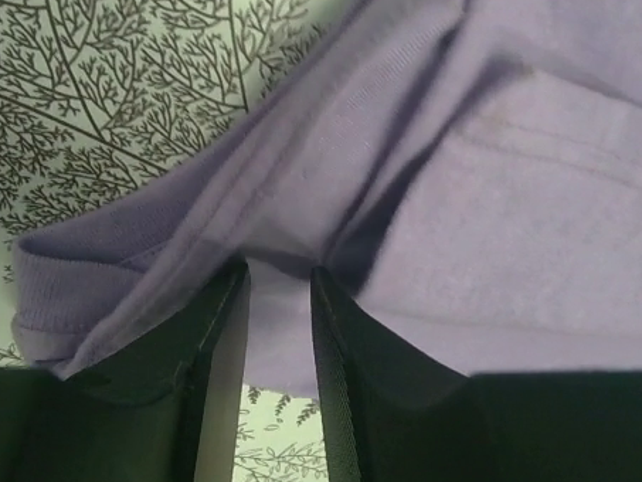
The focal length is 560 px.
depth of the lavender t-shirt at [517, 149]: 14.4 cm
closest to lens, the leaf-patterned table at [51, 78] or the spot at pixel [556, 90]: the leaf-patterned table at [51, 78]
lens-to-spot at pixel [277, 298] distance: 15.9 cm
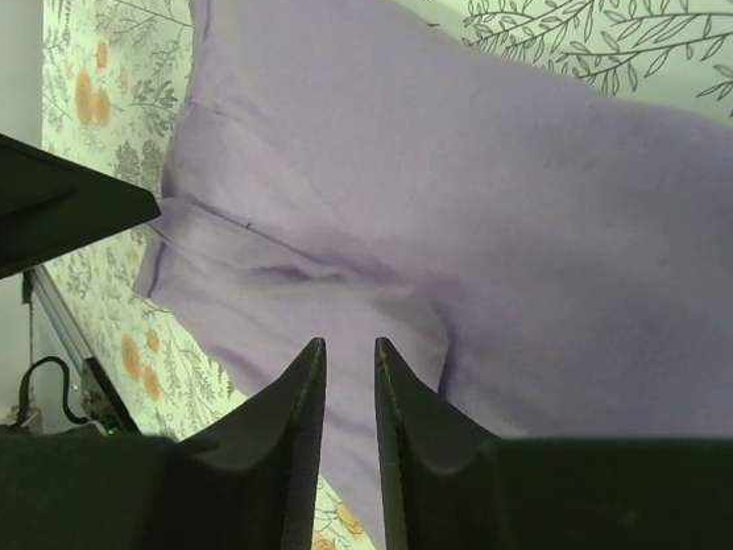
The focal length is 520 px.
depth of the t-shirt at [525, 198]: 15.5 cm
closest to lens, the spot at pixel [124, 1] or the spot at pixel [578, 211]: the spot at pixel [578, 211]
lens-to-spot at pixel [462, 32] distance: 17.4 cm
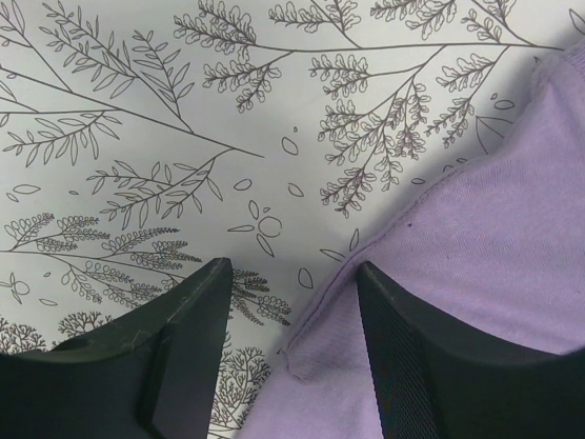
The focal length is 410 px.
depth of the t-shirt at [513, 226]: 14.6 cm
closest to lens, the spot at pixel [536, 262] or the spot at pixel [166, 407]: the spot at pixel [166, 407]
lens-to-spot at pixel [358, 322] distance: 15.6 cm
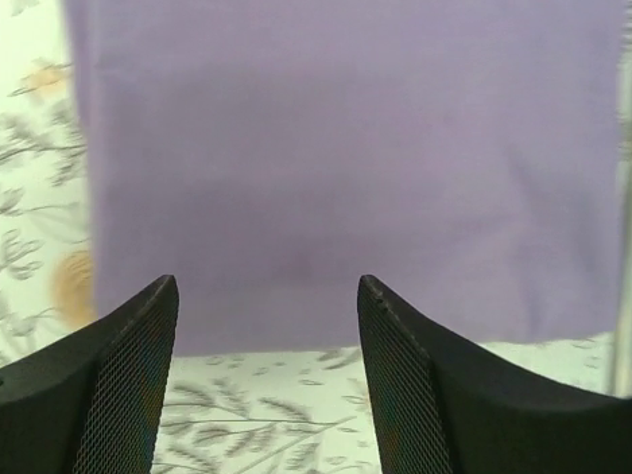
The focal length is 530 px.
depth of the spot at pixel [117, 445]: 9.2 cm
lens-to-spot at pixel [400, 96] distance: 23.5 cm
